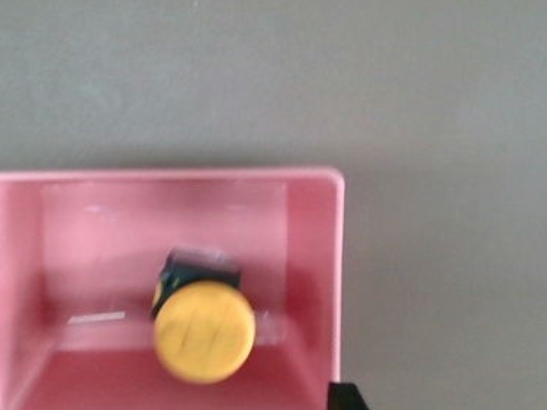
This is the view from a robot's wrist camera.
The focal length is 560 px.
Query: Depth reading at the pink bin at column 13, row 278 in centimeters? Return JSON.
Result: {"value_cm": 23.3}
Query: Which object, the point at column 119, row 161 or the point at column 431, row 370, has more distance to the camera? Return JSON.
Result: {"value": "point at column 431, row 370"}
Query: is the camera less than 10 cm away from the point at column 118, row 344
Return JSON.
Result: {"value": false}
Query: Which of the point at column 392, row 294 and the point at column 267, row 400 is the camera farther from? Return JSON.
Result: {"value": "point at column 392, row 294"}
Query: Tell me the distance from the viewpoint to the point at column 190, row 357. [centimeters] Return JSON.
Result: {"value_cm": 21.7}
